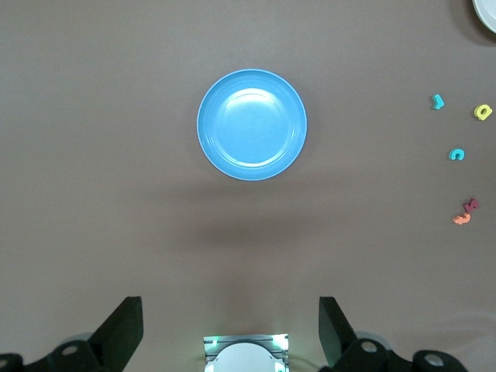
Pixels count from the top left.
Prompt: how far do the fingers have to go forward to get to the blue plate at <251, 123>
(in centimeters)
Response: 40.4 cm.

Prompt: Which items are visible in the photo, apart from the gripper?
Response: A blue plate, part of a white rounded object, and several small colourful pieces shaped like letters or numbers are visible.

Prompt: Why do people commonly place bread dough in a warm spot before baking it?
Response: Warmth helps the yeast become active so that the dough rises.

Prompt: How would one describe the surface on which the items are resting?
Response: The items rest on a plain, flat, greyish-brown surface.

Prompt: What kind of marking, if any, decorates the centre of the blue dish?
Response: None; it is plain blue.

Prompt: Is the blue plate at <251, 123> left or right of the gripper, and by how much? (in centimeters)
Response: 1.2 cm right.

